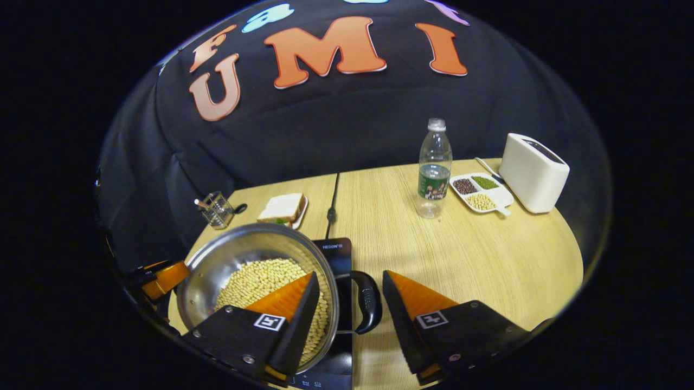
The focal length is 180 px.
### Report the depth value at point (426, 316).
Its depth is about 6.4 centimetres.

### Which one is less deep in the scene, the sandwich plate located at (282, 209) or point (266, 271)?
Point (266, 271).

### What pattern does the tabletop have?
The tabletop has a light wood grain pattern.

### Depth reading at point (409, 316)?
Close to 7.3 centimetres.

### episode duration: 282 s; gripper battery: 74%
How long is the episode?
The episode lasts 282 seconds.

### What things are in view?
In view are a metal pan of pale beans, a cooktop, a sandwich, a wire holder, a bottle, a divided dish, a white appliance, a table, and letters on a dark curtain.

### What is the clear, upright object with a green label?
It is a plastic bottle.

